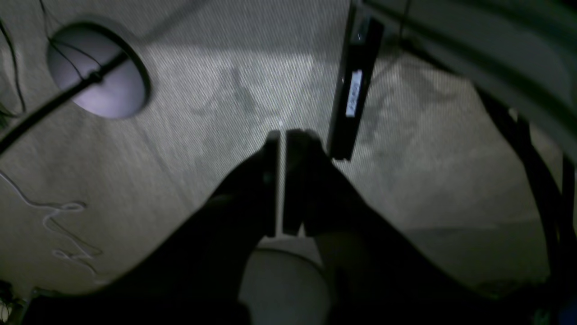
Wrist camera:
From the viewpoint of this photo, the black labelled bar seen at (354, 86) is 54cm away.
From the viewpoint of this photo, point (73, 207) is 99cm away.
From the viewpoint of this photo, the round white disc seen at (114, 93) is 62cm away.
